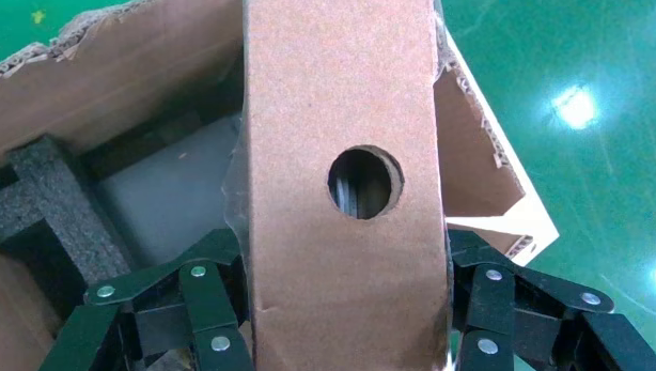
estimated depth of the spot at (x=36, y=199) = 351 millimetres
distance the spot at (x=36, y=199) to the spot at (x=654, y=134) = 648 millimetres
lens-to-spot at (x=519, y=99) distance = 517 millimetres
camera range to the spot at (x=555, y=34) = 530 millimetres
